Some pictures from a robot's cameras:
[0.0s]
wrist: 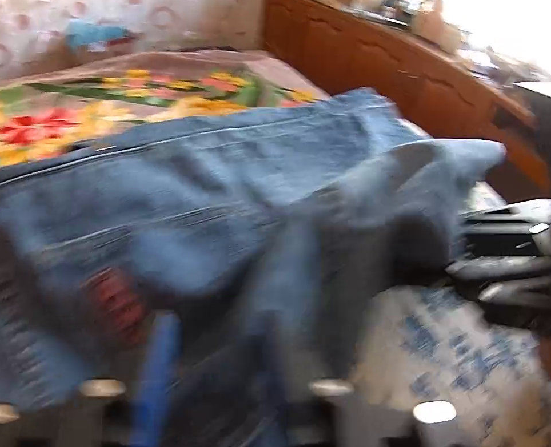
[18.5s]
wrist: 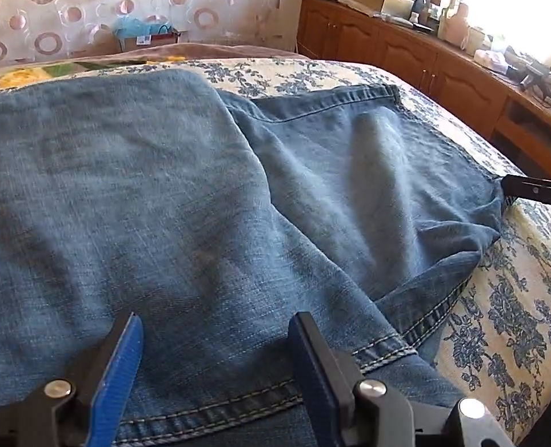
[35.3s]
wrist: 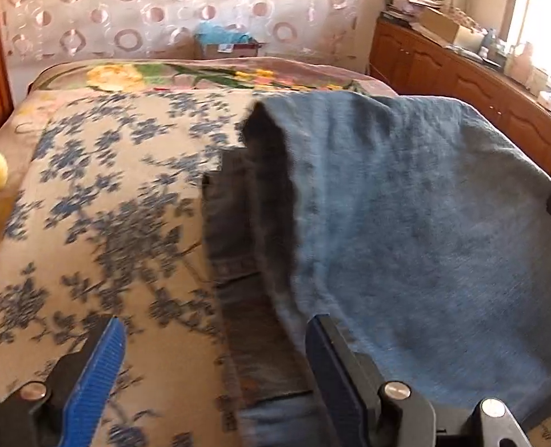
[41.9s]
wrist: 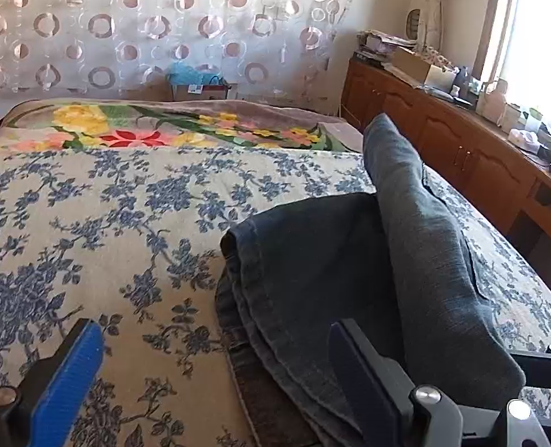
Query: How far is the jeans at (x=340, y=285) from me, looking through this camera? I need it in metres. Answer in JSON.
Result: {"answer_m": 0.245}
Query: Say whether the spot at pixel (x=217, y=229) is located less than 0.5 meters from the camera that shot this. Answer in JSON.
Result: {"answer": true}
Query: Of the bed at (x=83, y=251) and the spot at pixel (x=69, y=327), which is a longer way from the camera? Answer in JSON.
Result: {"answer": "bed at (x=83, y=251)"}
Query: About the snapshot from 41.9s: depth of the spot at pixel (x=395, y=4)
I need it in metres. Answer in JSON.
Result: {"answer_m": 1.999}
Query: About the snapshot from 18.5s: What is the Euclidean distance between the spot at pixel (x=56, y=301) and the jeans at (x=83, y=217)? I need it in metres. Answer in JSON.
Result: {"answer_m": 0.040}
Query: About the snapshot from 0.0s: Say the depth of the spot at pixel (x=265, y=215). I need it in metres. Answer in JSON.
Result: {"answer_m": 0.225}
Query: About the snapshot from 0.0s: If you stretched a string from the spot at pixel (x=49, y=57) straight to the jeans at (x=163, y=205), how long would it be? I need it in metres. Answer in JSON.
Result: {"answer_m": 1.803}
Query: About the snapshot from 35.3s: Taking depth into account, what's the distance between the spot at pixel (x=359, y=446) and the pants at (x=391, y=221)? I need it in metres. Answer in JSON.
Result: {"answer_m": 0.155}
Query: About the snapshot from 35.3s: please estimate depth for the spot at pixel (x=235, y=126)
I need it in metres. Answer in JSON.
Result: {"answer_m": 0.350}
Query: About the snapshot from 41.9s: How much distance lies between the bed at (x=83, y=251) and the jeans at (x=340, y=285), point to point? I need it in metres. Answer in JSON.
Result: {"answer_m": 0.204}
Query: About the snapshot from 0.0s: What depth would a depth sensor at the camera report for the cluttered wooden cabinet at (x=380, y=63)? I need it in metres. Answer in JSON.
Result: {"answer_m": 1.428}
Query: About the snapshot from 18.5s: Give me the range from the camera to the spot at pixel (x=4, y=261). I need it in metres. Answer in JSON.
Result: {"answer_m": 0.106}
